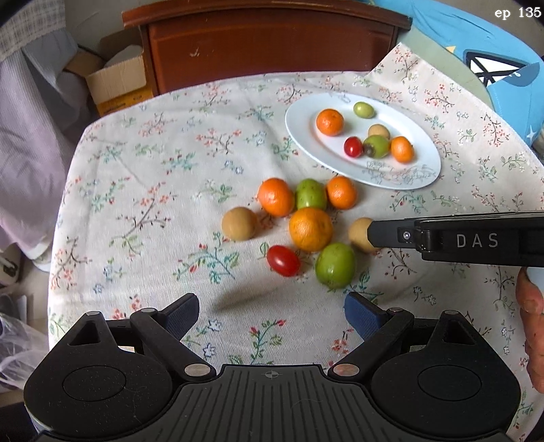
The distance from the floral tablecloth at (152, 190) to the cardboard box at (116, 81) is 34 cm.
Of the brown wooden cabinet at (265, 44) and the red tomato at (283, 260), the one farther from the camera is the brown wooden cabinet.
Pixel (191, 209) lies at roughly 22 cm from the camera.
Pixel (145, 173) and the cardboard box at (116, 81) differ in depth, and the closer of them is pixel (145, 173).
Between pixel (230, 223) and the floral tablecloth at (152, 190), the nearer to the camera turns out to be pixel (230, 223).
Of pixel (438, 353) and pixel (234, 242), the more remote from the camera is pixel (234, 242).
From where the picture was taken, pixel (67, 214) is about 20 cm away.
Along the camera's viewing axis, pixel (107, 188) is 23 cm out.
